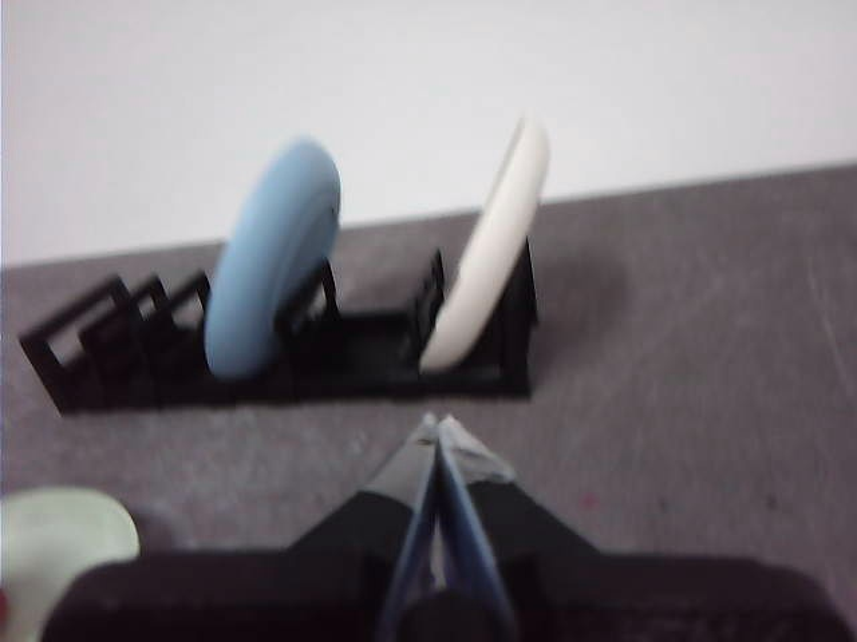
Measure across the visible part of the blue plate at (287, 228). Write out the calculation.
Physical span ≈ 17.5 cm
Opposite edges: (213, 371), (326, 153)
Span in pixels = √((326 - 213)² + (371 - 153)²) = 246 px
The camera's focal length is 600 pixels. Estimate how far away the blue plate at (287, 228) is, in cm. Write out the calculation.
Distance from the camera = focal length × physical span / span in pixels = 600 × 17.5 / 246 = 42.7 cm
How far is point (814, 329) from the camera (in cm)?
43.6
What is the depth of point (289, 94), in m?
0.767
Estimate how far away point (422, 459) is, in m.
0.109
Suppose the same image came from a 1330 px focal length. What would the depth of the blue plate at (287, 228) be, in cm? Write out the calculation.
Distance from the camera = focal length × physical span / span in pixels = 1330 × 17.5 / 246 = 94.6 cm
